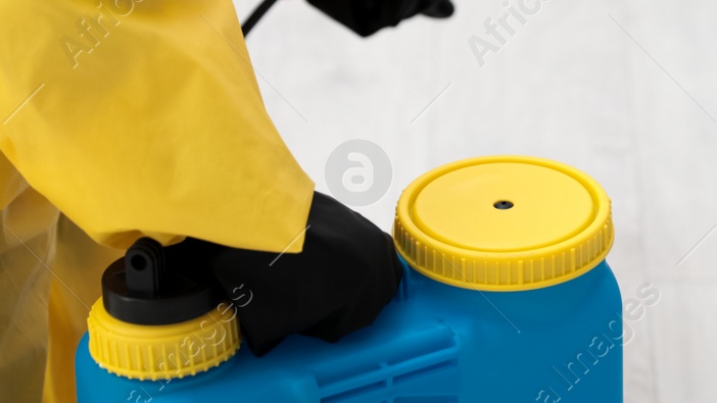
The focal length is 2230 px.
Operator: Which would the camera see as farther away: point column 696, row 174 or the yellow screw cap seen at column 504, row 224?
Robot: point column 696, row 174
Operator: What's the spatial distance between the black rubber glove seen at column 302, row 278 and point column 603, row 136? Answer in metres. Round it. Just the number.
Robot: 0.7
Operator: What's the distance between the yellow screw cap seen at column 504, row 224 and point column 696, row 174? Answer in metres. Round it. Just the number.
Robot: 0.5
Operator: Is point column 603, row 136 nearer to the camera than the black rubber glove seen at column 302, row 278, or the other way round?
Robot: black rubber glove seen at column 302, row 278
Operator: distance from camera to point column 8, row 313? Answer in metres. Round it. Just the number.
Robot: 1.3
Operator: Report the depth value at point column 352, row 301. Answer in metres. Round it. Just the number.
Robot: 1.2
